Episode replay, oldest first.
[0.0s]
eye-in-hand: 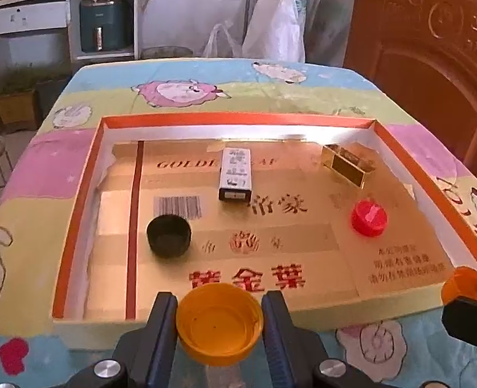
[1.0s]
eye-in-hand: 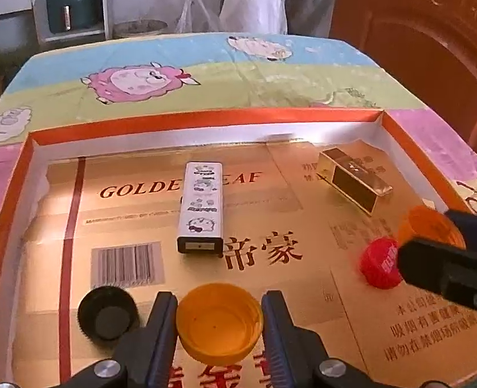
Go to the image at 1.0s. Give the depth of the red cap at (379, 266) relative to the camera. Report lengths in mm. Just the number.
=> 184
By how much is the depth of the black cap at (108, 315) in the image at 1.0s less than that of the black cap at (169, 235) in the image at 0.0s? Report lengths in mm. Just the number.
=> 77
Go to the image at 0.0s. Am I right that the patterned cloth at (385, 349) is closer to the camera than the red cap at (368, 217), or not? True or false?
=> True.
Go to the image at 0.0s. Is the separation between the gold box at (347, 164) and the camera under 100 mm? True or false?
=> False.
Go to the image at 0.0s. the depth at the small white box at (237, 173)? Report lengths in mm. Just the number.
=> 284
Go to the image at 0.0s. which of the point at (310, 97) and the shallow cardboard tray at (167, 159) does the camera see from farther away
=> point at (310, 97)
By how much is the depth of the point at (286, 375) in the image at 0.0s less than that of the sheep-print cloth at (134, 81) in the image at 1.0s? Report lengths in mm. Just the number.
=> 293
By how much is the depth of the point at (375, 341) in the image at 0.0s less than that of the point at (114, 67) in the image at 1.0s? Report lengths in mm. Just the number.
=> 209
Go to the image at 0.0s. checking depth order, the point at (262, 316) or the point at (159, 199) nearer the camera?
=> point at (262, 316)
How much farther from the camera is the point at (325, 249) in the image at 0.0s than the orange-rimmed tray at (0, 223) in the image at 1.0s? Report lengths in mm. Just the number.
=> 82
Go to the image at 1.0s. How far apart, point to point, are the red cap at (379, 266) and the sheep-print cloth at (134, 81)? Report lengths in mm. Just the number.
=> 319
